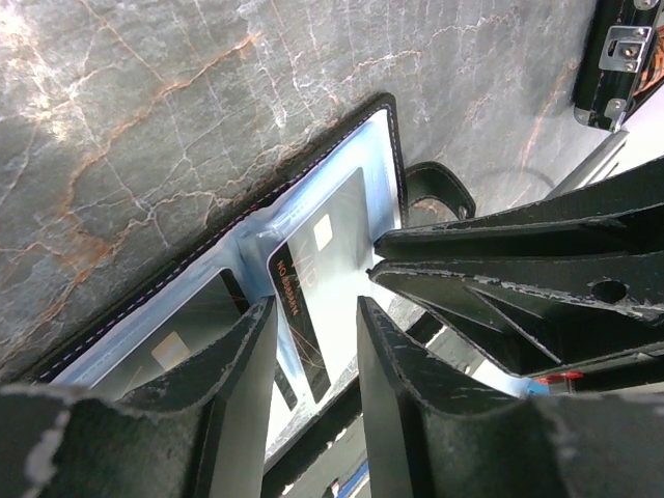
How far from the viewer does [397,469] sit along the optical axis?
6.7cm

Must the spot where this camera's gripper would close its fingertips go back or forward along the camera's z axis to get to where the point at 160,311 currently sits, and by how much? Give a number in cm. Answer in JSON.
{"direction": "back", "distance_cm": 3.0}

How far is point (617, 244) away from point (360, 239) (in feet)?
0.30

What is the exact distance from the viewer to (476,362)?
1.335 ft

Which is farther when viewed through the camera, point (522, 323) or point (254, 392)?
point (522, 323)

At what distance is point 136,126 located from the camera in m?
0.10

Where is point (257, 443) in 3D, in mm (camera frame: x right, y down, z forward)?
(-16, 41, 94)

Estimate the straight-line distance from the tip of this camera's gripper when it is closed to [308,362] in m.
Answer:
0.04

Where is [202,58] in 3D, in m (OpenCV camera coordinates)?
(-0.031, -0.046, 0.108)

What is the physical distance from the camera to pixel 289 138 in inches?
5.51

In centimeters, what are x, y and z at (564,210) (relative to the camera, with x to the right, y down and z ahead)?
(8.3, -1.4, 16.2)

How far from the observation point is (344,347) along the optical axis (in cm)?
19.4

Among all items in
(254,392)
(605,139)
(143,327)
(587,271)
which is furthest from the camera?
(605,139)

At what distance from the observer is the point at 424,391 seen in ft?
0.24

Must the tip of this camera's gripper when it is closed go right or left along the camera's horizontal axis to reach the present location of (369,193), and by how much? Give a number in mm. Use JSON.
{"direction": "right", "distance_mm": 20}

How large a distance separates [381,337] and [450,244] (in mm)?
83

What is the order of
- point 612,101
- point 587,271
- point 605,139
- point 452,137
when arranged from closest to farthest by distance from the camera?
point 587,271, point 452,137, point 612,101, point 605,139

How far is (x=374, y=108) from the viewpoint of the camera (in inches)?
6.32

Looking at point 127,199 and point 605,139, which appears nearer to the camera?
point 127,199

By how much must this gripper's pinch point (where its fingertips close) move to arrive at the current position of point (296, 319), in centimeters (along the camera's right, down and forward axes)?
(-0.7, 0.6, 1.0)

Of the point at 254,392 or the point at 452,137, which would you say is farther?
the point at 452,137

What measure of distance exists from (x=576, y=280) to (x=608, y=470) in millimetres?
132

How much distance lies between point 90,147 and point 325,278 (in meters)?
0.09

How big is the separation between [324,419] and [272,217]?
0.16 m

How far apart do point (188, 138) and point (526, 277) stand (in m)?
0.12

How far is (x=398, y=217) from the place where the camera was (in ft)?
0.64

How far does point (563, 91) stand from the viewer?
1.081 feet
